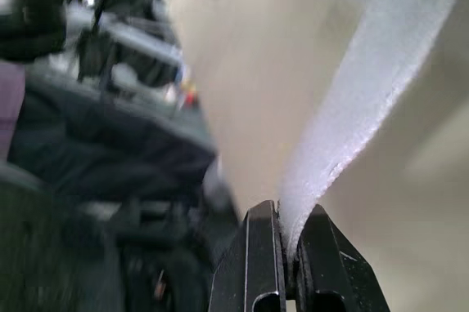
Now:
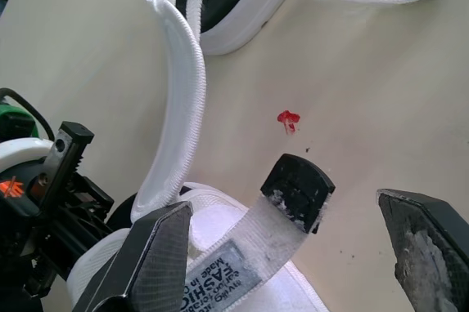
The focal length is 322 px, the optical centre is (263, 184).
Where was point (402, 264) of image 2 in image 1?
on the gripper
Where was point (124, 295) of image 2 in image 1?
on the gripper
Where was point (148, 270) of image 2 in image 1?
on the gripper
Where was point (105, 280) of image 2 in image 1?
on the gripper
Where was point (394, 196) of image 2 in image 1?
on the gripper
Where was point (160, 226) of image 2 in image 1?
on the gripper
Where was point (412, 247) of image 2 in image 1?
on the gripper
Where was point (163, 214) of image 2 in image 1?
on the gripper
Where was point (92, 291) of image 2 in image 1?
on the gripper
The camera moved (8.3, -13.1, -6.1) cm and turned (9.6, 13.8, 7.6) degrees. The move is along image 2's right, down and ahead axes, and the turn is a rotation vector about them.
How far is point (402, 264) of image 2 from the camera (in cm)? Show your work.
In image 1: it moves with the camera, so can't triangulate
Depth ≈ 8.8 cm
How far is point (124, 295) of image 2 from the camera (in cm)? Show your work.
In image 1: it moves with the camera, so can't triangulate
Depth ≈ 6.0 cm
